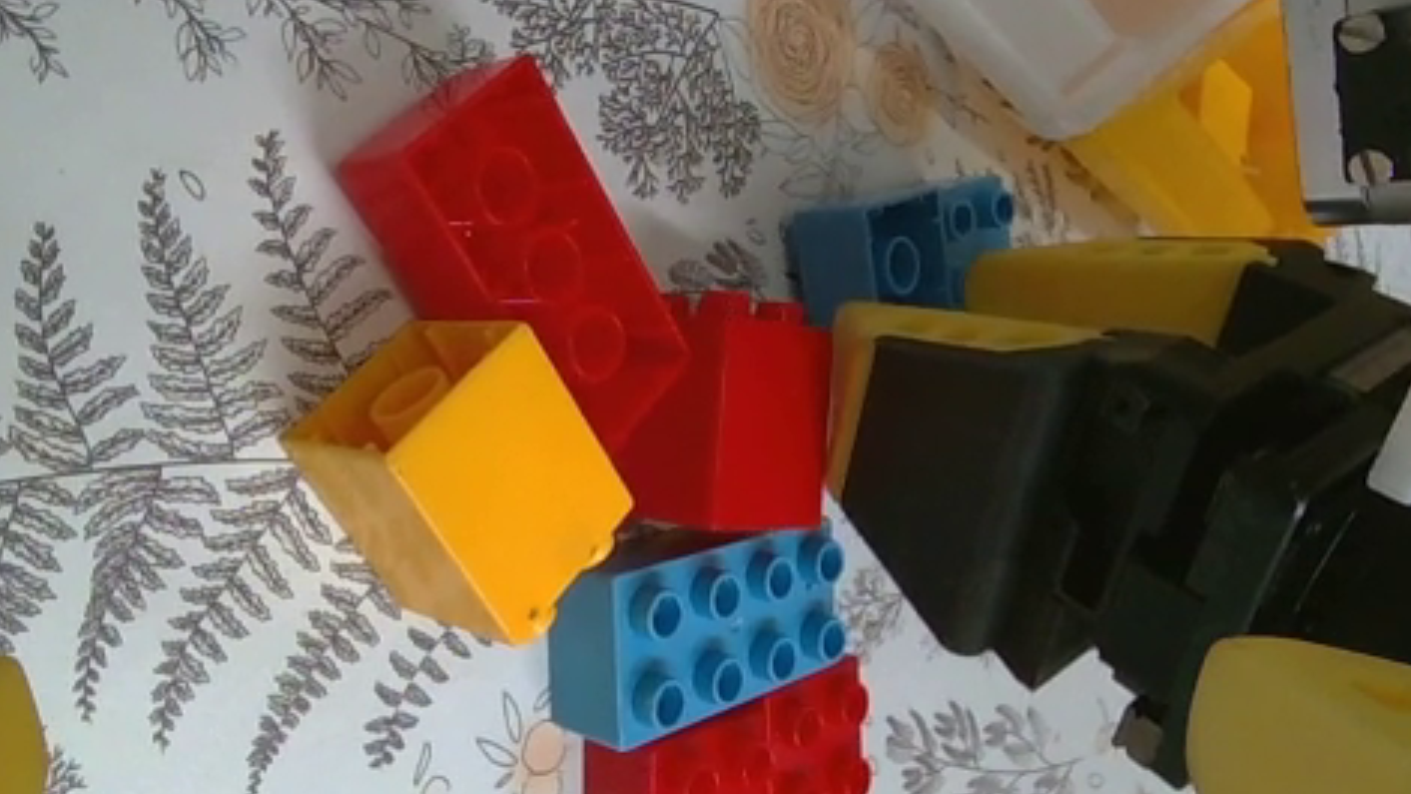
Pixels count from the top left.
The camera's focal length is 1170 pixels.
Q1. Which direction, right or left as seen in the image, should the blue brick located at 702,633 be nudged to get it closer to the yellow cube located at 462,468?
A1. left

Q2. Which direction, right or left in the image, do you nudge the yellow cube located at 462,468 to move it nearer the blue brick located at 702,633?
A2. right

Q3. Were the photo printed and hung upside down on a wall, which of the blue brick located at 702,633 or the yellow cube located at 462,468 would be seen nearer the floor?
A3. the yellow cube

